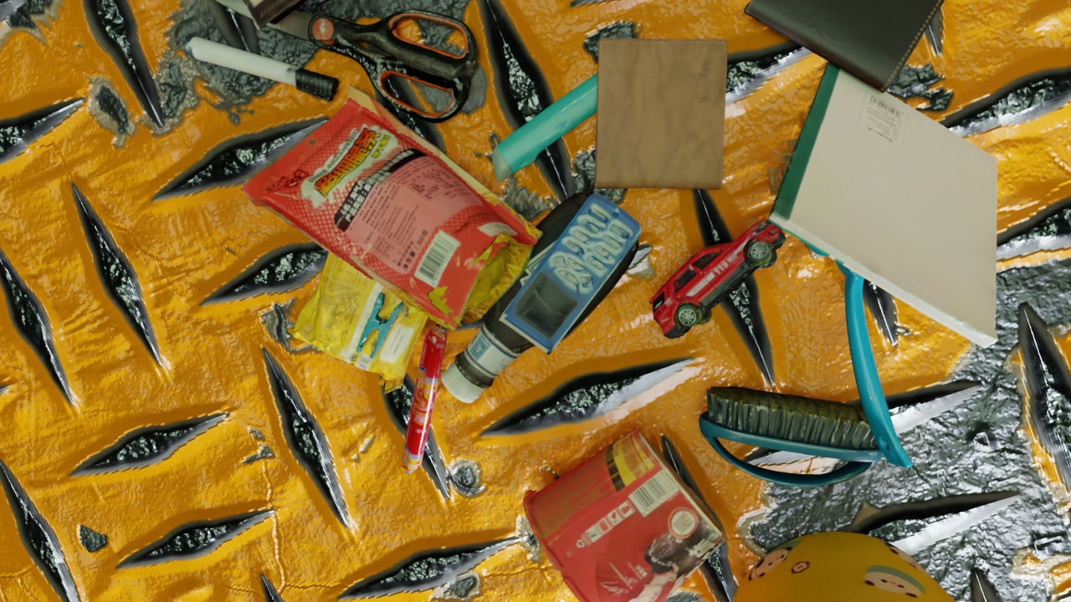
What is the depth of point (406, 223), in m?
0.551
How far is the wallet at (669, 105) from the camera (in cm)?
59.4
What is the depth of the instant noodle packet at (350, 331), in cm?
64.1
